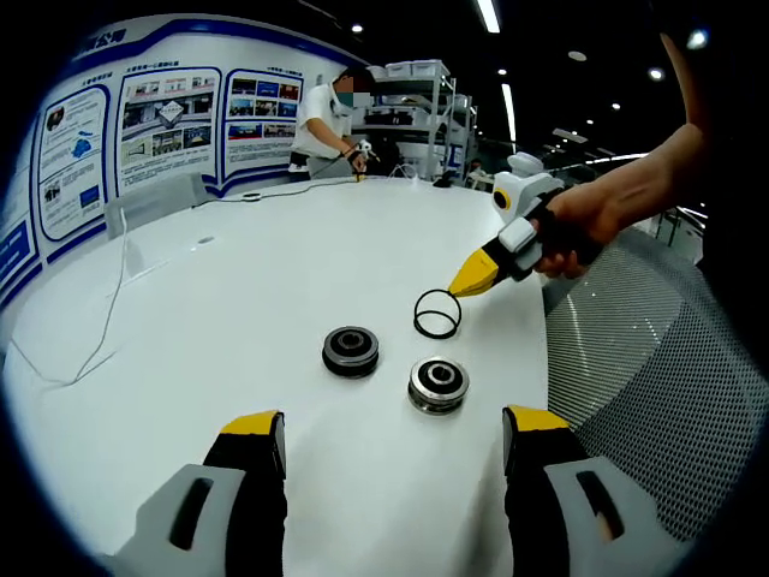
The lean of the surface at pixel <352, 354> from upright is 77 degrees.
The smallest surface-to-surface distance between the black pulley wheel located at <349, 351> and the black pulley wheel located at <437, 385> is 2.8cm.
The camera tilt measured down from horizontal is 30 degrees.
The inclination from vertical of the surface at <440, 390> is 76 degrees.
